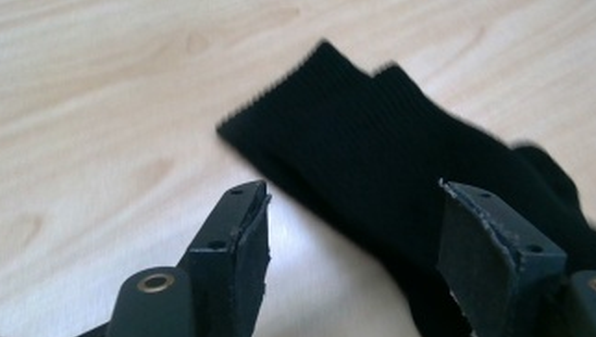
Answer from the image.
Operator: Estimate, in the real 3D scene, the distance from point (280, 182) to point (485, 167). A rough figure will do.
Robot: 0.08 m
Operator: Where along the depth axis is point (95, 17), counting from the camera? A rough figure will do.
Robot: 0.21 m
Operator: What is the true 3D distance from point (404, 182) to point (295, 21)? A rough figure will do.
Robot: 0.11 m
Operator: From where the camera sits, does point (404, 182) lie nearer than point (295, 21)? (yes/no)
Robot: yes
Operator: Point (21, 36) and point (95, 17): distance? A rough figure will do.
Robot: 0.03 m
